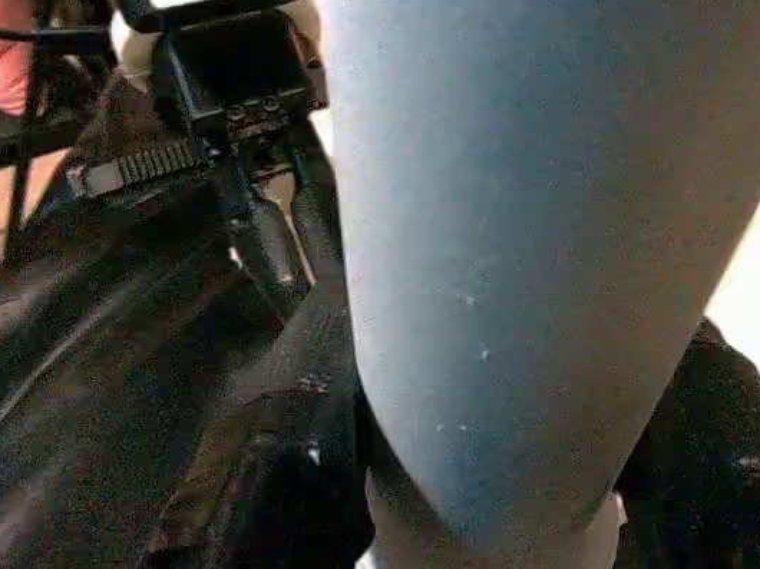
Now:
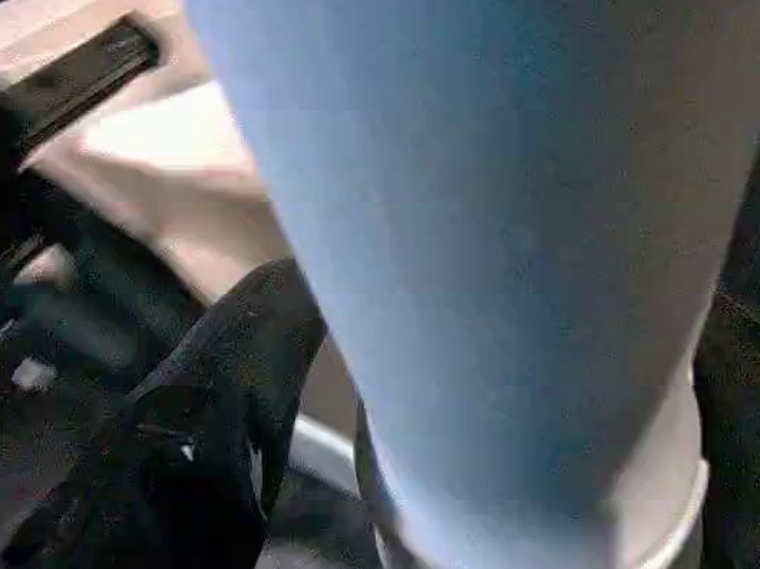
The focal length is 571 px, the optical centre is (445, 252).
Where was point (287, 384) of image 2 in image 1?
on the gripper
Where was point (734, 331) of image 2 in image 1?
on the gripper
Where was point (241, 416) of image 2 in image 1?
on the gripper
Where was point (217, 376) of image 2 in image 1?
on the gripper
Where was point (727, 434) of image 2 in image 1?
on the gripper
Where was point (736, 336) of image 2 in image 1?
on the gripper
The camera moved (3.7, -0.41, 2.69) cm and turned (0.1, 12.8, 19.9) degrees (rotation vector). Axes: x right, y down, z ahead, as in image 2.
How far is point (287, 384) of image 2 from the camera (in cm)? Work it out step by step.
Match in image 1: it moves with the camera, so can't triangulate
Depth by eye ~ 7.6 cm
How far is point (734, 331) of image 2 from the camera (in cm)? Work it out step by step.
Match in image 1: it moves with the camera, so can't triangulate
Depth by eye ~ 7.9 cm
